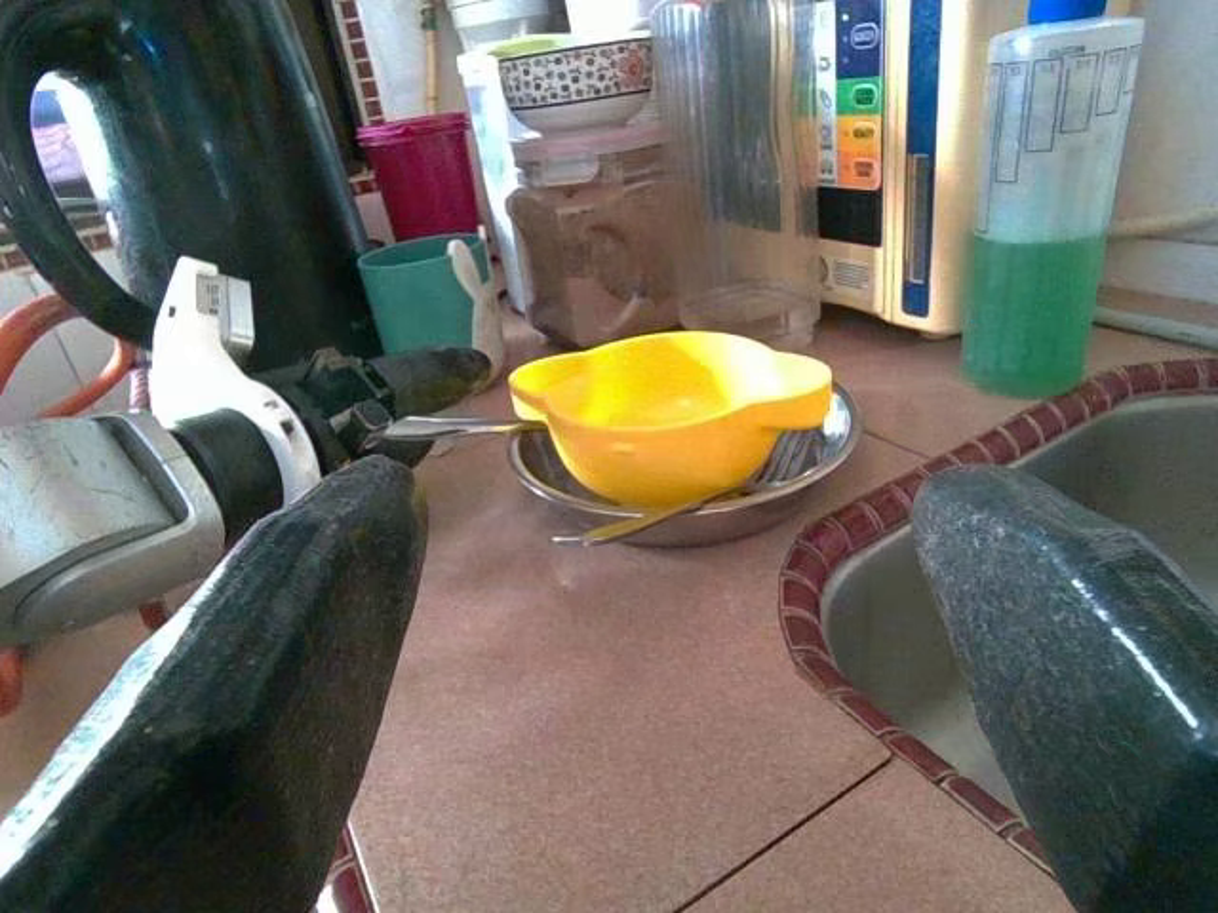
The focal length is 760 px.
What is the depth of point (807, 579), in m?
0.30
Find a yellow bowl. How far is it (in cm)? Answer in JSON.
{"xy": [678, 447], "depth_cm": 30.3}
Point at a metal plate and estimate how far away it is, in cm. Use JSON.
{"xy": [733, 518], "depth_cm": 30.8}
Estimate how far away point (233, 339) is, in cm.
29.3
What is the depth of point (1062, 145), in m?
0.34
